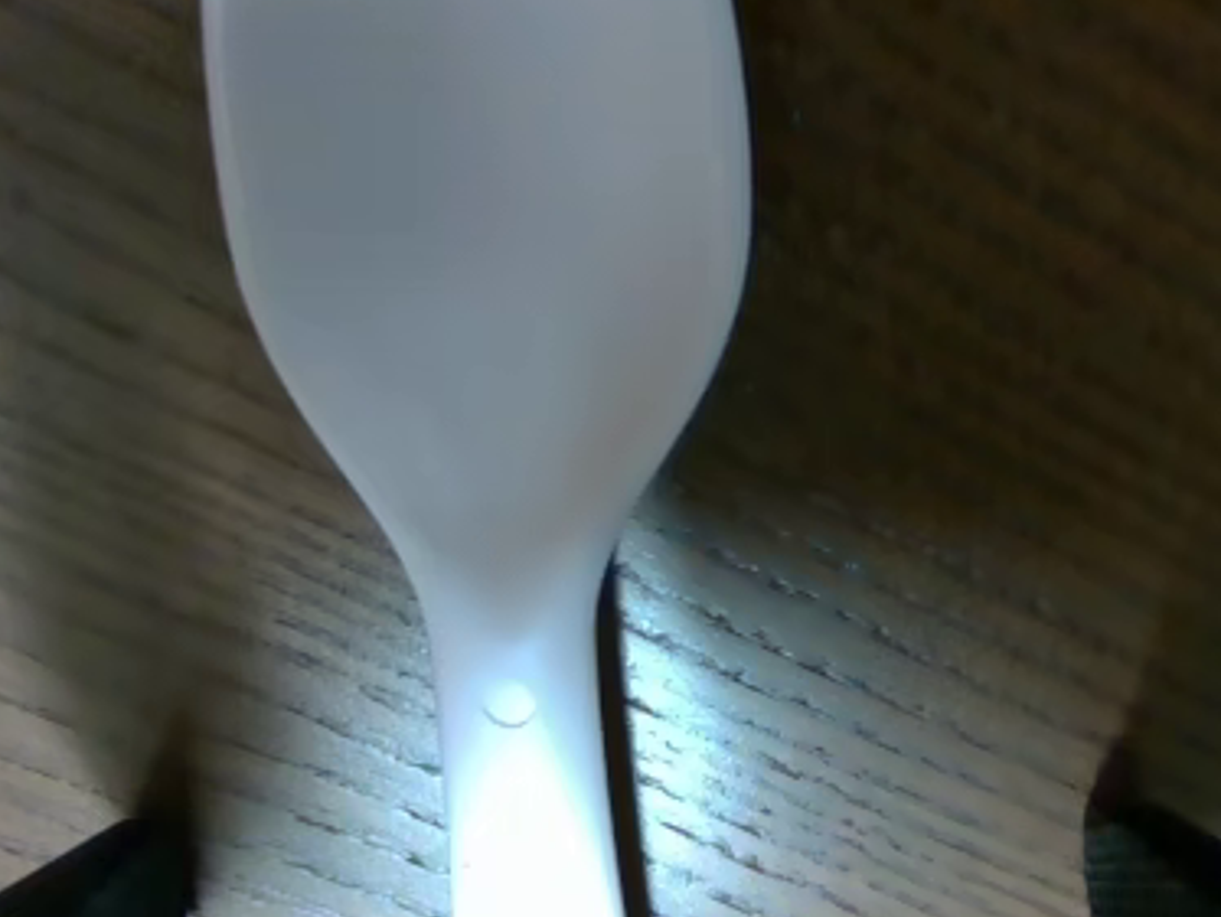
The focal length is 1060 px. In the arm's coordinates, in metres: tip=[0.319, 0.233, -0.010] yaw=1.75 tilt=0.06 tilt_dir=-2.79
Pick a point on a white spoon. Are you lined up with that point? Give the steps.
White spoon: pixel (475, 53)
Spot straight below the gripper: (650, 840)
Error right in the picture ≈ -0.011 m
Error up in the picture ≈ 0.067 m
Picture right, in the arm's axes = (cos(yaw), sin(yaw)) = (cos(1.75), sin(1.75)) = (-0.178, 0.984)
Picture up, in the arm's axes = (-sin(yaw), cos(yaw)) = (-0.984, -0.178)
Move = error right × picture right + error up × picture up = -0.011 × (-0.178, 0.984) + 0.067 × (-0.984, -0.178) = (-0.064, -0.023) m
New position = tip + move = (0.319, 0.233) + (-0.064, -0.023) = (0.255, 0.210) m
Distance to move = √((-0.064)² + (-0.023)²) = 0.068 m
Lined up (within 0.02 m)? 0.068 ≥ 0.02, so no
